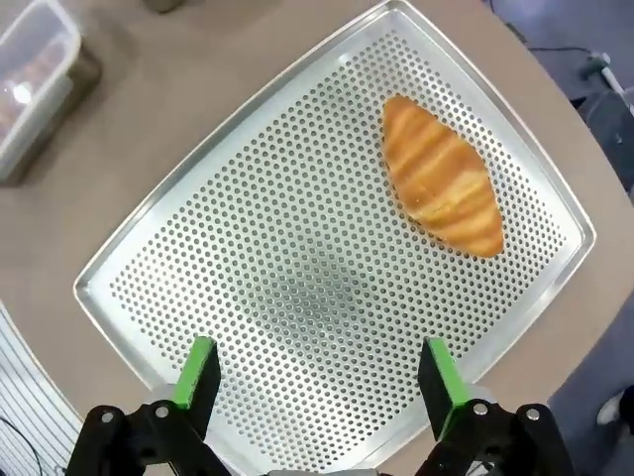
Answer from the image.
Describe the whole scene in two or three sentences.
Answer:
A golden-brown croissant lies on a silver tray full of small holes, which rests on a brownish table. Two black gripper fingers with green pads reach in from the bottom edge. Part of a clear container is visible at the upper left.
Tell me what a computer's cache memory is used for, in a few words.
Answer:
Fast access to frequently used data
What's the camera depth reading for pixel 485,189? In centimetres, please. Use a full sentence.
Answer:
In this image, the depth of pixel 485,189 is roughly 24.3 centimeters.
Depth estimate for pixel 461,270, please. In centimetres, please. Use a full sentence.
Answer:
Pixel 461,270 is at a depth of 29.1 centimeters.
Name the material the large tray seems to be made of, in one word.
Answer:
Metal
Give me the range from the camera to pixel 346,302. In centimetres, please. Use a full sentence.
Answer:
From the lens, pixel 346,302 is about 28.7 centimeters away.
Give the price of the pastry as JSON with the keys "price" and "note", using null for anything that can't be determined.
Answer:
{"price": null, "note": "The photo doesn't show what the pastry costs."}
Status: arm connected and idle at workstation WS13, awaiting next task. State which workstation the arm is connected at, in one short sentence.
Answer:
The arm is connected at workstation WS13.
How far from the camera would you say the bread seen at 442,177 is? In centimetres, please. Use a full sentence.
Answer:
Relative to the camera, the bread seen at 442,177 sits at a depth of 23.9 centimeters.
